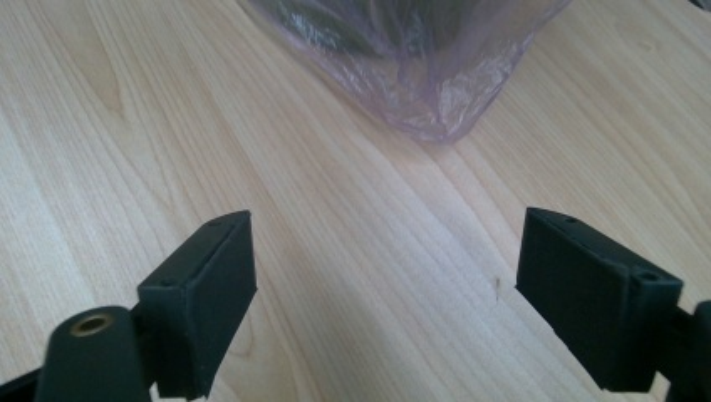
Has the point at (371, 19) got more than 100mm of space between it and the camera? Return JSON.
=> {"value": true}
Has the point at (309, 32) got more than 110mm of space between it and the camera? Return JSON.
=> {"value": true}
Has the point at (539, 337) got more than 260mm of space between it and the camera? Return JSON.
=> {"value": false}
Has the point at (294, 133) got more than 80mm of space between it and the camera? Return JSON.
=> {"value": true}
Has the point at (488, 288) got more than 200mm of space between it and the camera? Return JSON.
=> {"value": false}
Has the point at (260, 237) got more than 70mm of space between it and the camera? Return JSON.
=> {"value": true}
